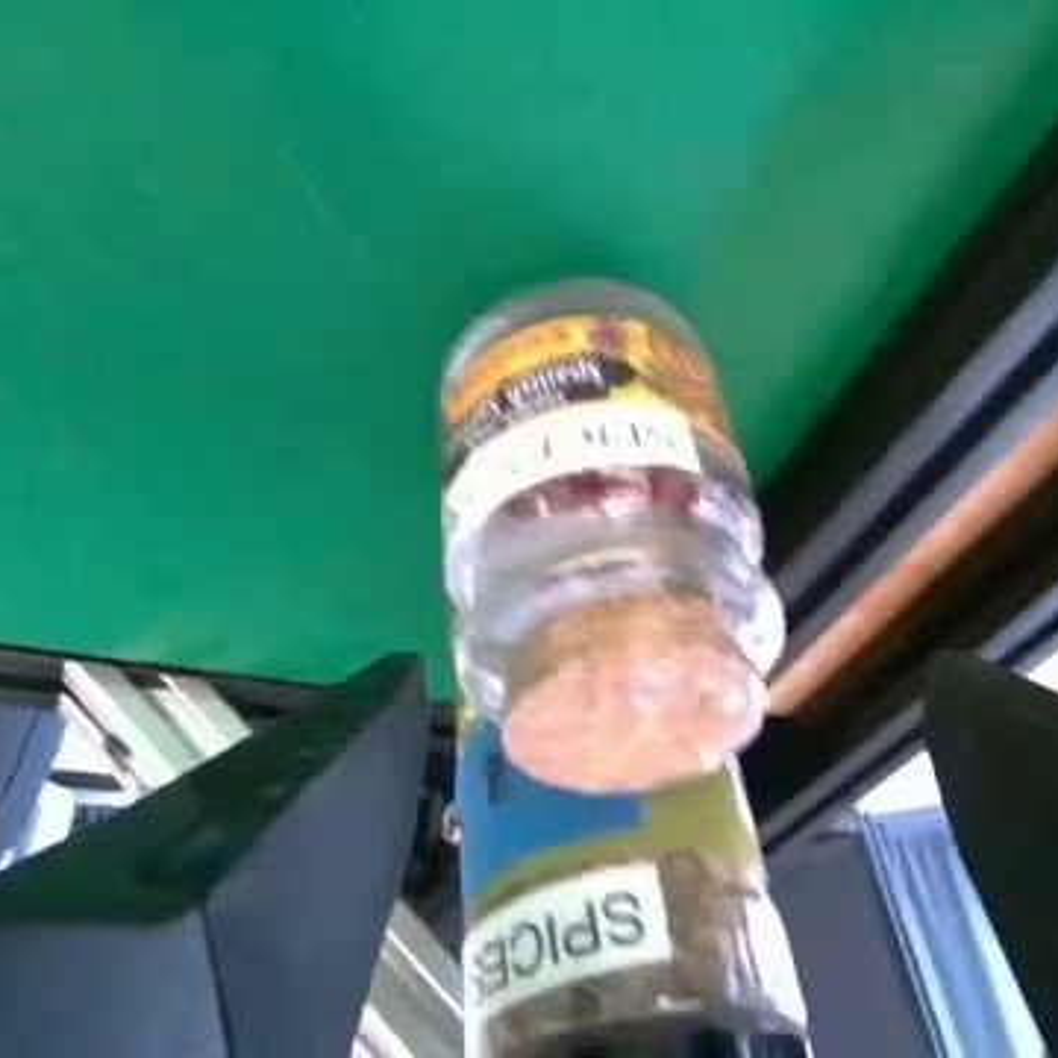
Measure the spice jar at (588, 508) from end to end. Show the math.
Physical size: about 6.7 cm
Edges: (536, 292), (655, 787)
Size in pixels = sqrt((655 - 536)^2 + (787 - 292)^2) = 509 px
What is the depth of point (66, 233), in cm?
12.1
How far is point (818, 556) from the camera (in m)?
0.170
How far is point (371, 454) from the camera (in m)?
0.158
